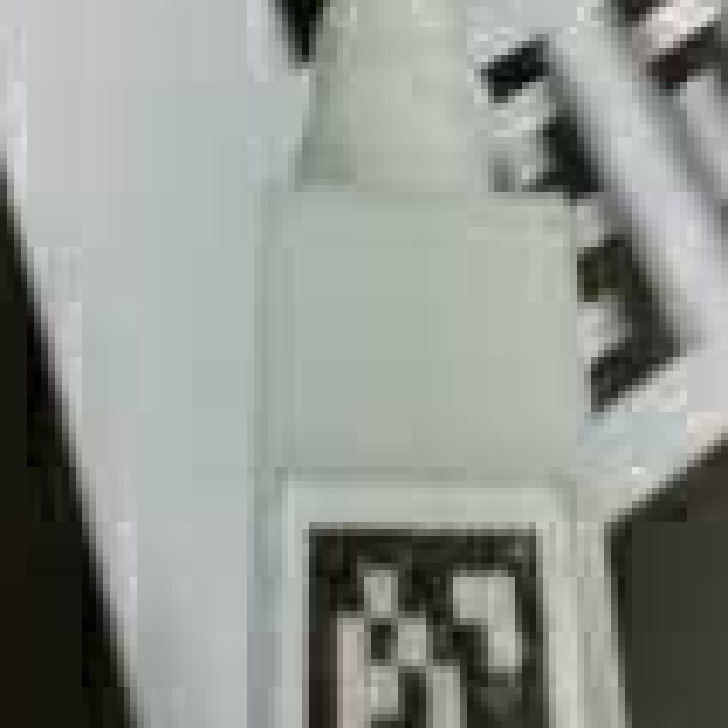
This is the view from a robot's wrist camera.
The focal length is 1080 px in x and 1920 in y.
1. Give me the range from the camera to point (600, 257). I need it in centimetres.
19.1 cm
2. Depth estimate for point (236, 642), please. I need it in centimetres.
15.9 cm
3. How far apart are point (600, 257) and point (415, 250) in real space, point to point? I need it in centimetres.
9.9 cm
